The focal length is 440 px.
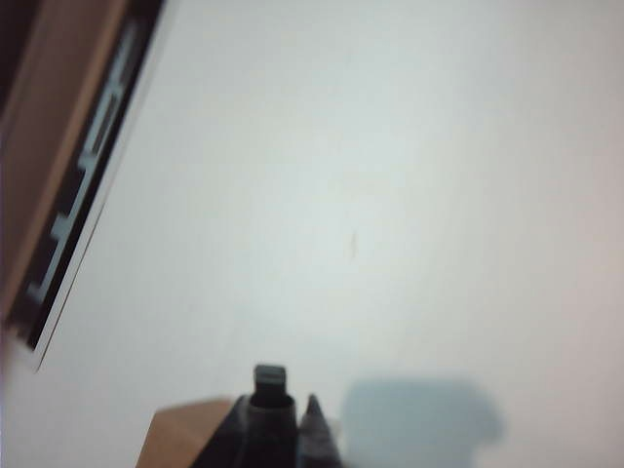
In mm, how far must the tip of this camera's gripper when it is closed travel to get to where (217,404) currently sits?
218

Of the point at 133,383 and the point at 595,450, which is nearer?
the point at 595,450

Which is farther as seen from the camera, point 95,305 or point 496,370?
point 95,305

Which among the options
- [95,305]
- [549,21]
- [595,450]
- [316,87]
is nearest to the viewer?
[595,450]

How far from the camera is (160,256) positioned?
364mm

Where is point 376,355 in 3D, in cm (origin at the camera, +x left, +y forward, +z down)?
(-3.4, 27.0, 7.3)

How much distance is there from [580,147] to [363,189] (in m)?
0.125

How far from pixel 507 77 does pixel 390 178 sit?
0.089 metres

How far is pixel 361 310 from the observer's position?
279mm

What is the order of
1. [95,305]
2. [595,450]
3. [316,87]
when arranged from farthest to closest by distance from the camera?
1. [95,305]
2. [316,87]
3. [595,450]

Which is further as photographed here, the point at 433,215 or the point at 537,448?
the point at 433,215

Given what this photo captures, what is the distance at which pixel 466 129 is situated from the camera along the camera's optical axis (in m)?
0.269

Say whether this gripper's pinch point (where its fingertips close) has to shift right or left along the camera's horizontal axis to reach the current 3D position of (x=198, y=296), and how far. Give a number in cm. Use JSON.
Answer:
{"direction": "left", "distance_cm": 8.4}

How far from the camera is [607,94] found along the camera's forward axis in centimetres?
23.7

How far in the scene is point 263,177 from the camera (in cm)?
33.1

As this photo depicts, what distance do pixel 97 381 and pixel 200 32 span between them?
30.7cm

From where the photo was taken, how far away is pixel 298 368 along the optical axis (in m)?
0.290

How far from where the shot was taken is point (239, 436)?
0.083m

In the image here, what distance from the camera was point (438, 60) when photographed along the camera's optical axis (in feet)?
0.927

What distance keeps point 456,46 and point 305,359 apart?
22.1cm

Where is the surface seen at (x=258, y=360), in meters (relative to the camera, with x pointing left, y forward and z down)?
(0.042, 0.305, 0.086)

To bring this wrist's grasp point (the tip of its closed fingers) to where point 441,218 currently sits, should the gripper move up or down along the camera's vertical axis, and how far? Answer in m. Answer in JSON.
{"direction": "up", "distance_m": 0.048}

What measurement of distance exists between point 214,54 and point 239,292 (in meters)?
0.204

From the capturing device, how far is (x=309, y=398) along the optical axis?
0.918 feet

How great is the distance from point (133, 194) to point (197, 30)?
15.4cm

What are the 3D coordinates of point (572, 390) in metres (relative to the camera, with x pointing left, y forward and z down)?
(-0.127, 0.224, 0.078)

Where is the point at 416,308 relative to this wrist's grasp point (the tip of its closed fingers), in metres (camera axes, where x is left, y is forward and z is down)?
(-0.067, 0.170, 0.006)
